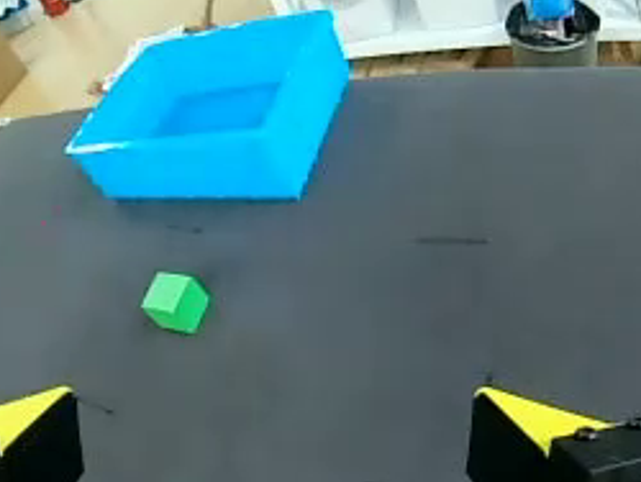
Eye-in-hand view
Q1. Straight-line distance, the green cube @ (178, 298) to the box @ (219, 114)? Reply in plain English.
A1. About 24.2 cm, straight-line.

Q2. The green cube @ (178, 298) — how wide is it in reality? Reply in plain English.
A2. Close to 4.5 cm.

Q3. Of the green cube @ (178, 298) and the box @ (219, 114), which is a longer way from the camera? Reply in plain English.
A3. I think the box.

